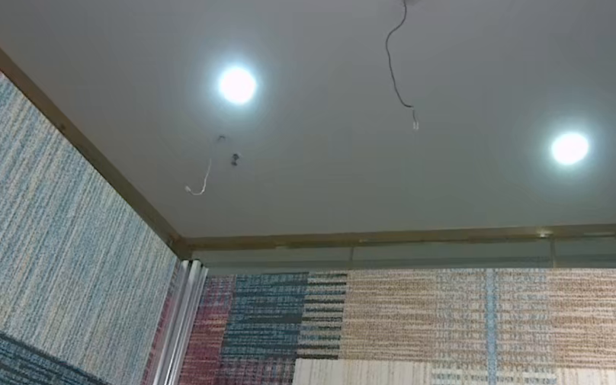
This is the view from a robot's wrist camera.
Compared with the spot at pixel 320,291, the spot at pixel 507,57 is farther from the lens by 0.99 m.
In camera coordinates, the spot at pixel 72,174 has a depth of 0.65 m.
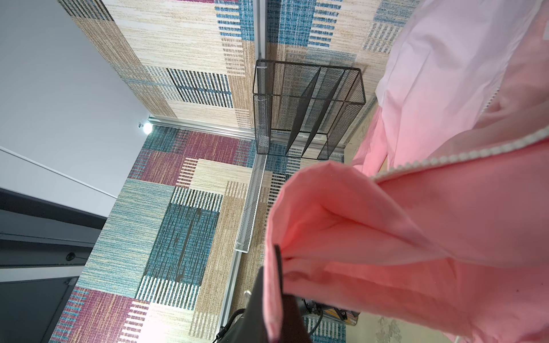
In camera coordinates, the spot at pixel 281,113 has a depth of 0.79 m.
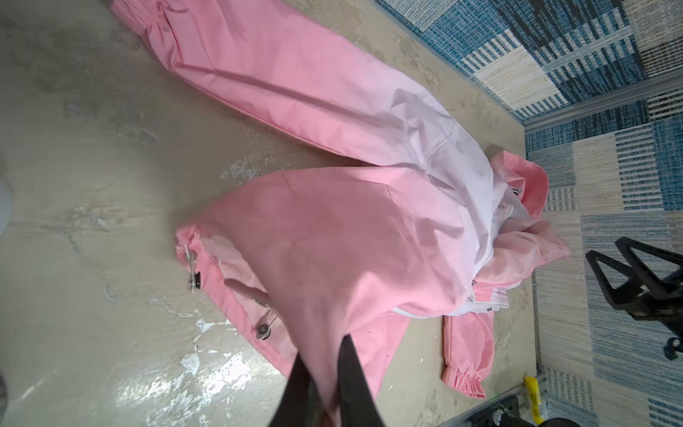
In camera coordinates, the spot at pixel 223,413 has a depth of 0.26 m.
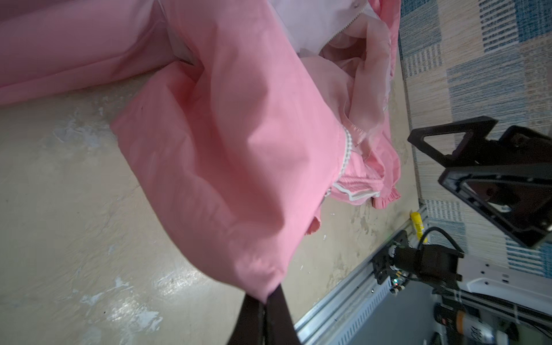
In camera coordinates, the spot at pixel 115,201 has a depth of 0.22 m.
